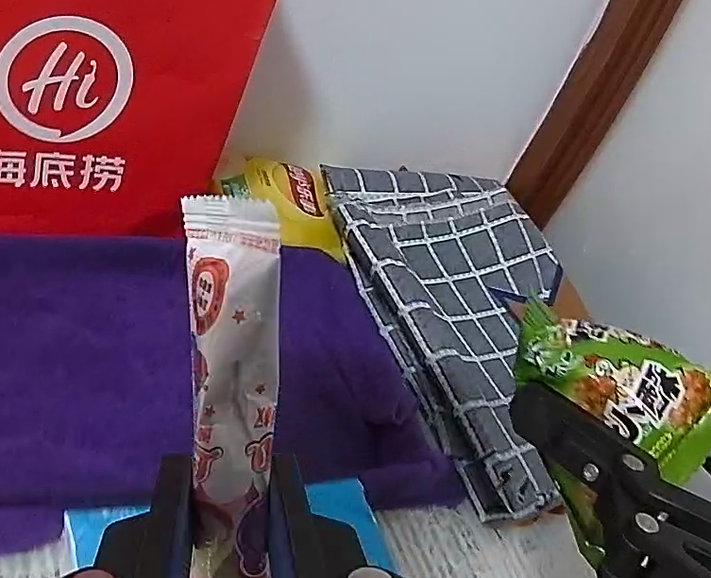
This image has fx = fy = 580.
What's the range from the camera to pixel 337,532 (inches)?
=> 4 inches
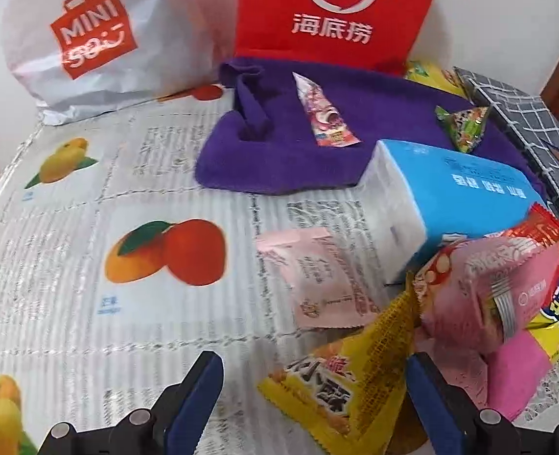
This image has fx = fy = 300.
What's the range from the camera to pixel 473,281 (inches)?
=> 4 inches
